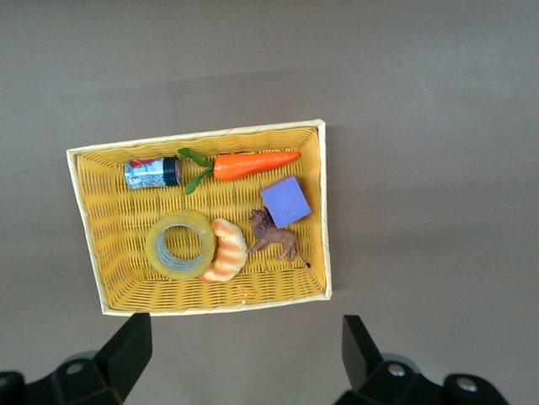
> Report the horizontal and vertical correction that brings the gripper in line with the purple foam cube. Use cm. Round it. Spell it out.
Right: three centimetres, up: three centimetres.
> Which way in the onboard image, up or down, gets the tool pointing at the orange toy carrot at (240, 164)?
Up.
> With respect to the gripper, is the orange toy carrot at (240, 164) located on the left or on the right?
Left.
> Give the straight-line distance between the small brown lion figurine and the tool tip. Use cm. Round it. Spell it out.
Thirty-eight centimetres.
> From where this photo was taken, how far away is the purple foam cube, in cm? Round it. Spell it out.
Fifty-one centimetres.
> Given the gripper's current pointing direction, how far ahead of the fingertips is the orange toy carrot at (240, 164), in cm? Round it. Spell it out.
Thirty-seven centimetres.
